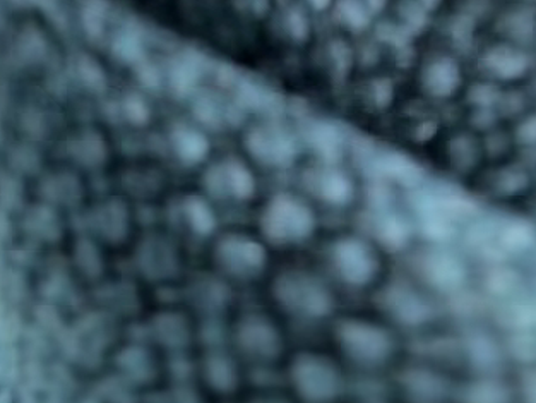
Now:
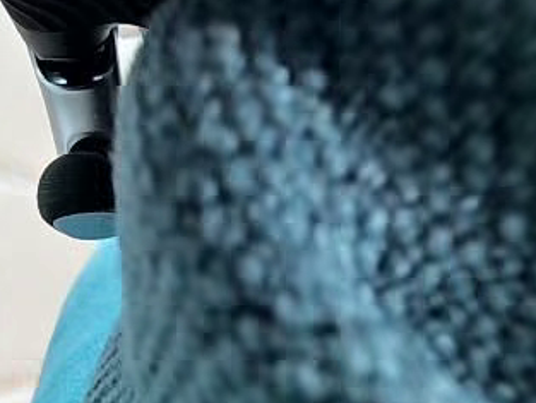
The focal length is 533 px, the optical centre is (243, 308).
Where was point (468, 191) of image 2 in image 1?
moved
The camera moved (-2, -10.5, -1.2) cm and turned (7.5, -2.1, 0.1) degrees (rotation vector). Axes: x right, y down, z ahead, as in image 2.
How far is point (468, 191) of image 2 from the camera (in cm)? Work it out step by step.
Same point in image 1: it moved, so can't triangulate
Depth by eye: about 5.5 cm
